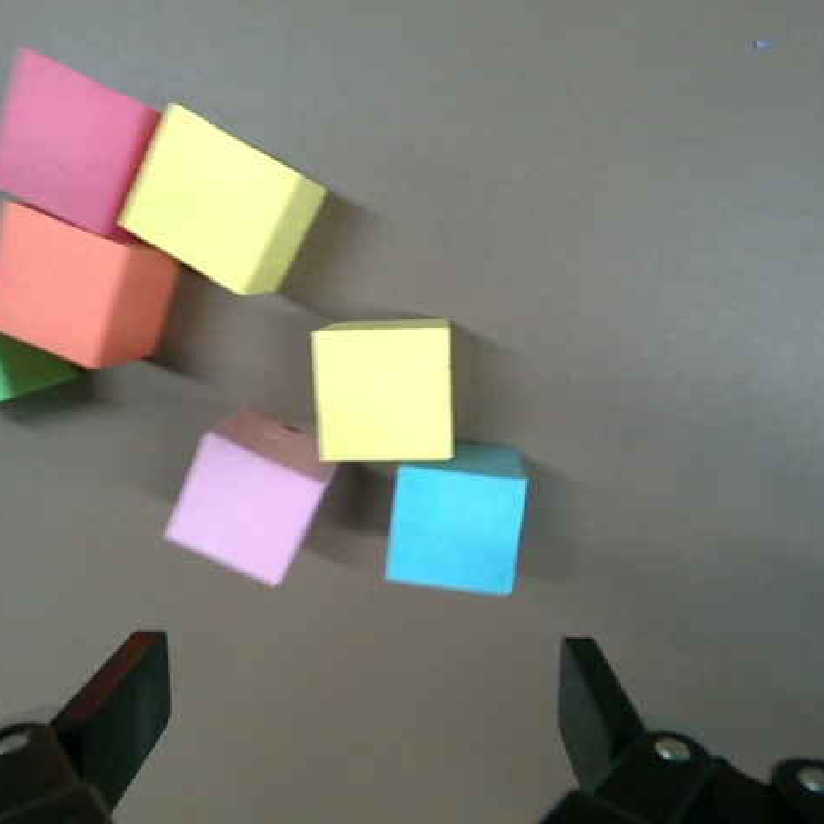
For the TCP to aim directly at the orange block seen at [83, 296], the required in-plane correction is 13.7 cm to the left and 10.6 cm up.
Along the gripper's pointing direction, the pink block seen at [258, 479] lies ahead of the fingertips by 15.2 cm.
The gripper's remaining advance to be level with the orange block seen at [83, 296] is 14.5 cm.
Distance from the fingertips to the yellow block seen at [213, 201]: 21.4 cm.
